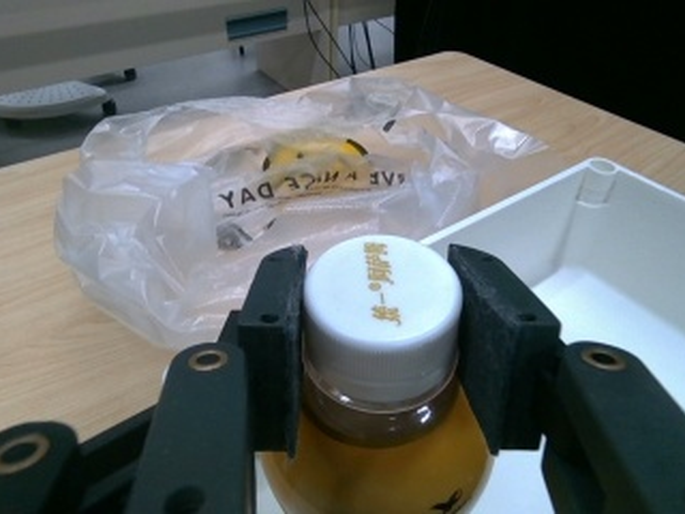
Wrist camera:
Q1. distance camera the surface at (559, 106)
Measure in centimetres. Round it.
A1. 55 centimetres

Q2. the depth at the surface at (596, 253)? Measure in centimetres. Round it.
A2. 32 centimetres

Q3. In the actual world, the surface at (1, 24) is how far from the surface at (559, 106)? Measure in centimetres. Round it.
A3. 128 centimetres

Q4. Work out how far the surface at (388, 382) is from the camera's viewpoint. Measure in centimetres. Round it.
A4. 8 centimetres

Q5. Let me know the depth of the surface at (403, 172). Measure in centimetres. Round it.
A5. 38 centimetres

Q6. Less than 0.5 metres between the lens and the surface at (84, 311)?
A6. Yes

